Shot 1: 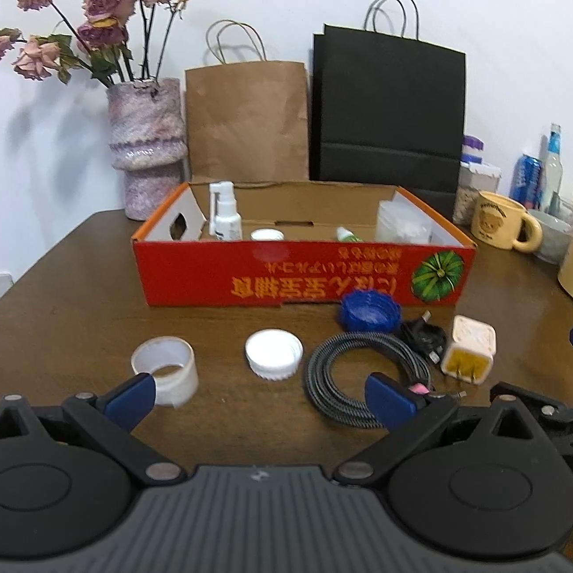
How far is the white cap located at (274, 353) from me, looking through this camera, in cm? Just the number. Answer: 23.8
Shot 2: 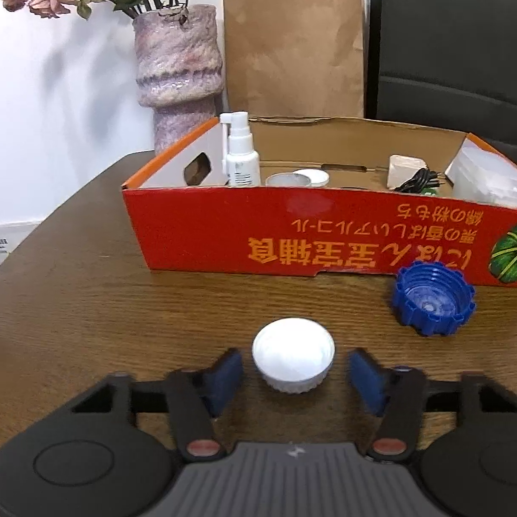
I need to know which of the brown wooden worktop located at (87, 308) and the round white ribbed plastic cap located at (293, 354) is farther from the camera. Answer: brown wooden worktop
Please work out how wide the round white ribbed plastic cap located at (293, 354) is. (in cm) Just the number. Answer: 4.1
